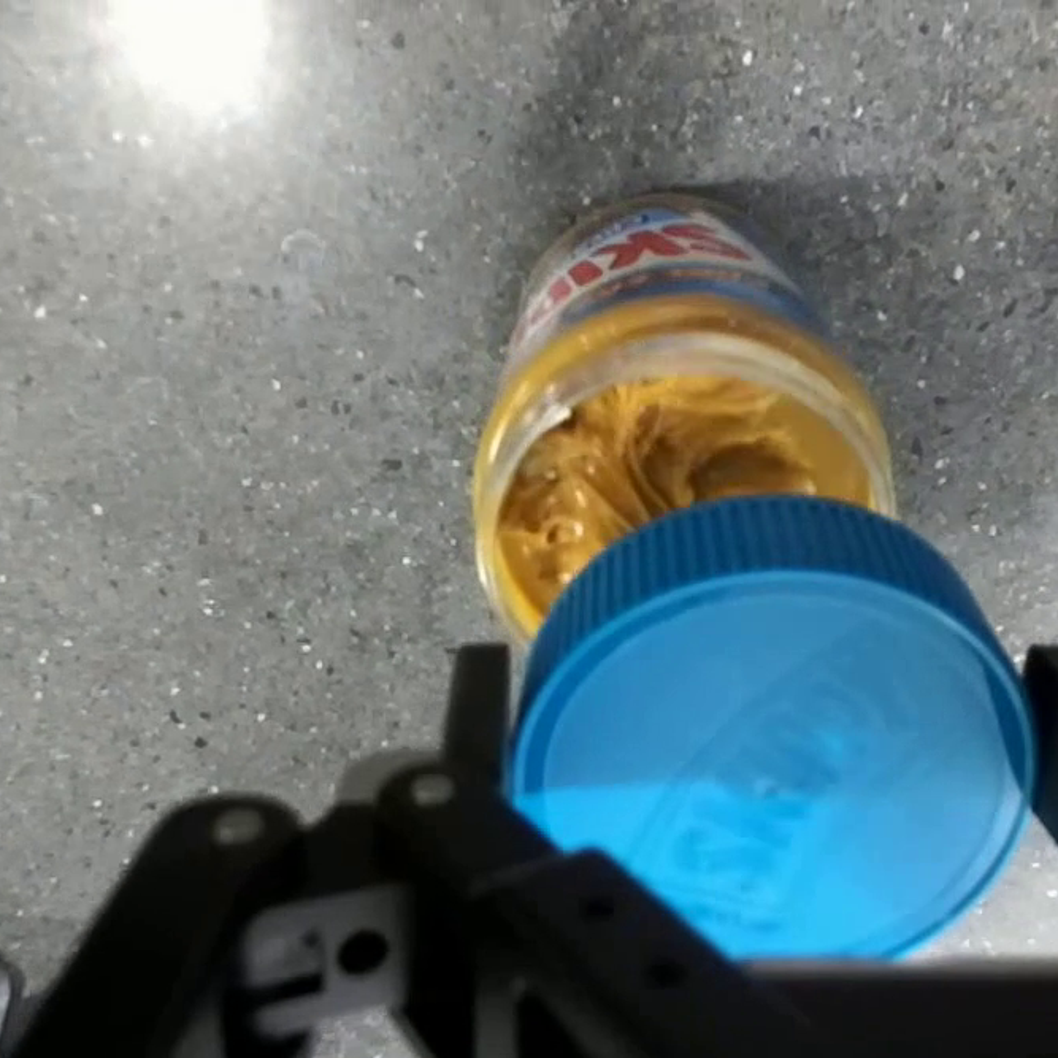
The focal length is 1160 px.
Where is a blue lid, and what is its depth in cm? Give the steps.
Pixel: (773, 716)
Endpoints: (573, 584), (1003, 862)
Apparent size = √((1003 − 573)² + (862 − 584)²) = 512 px
Real size ≈ 7.3 cm
Depth = focal length × real size / apparent size = 1160 × 7.3 / 512 = 16.5 cm
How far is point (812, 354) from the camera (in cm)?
19.9
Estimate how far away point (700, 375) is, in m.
0.196
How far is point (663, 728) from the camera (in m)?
0.162
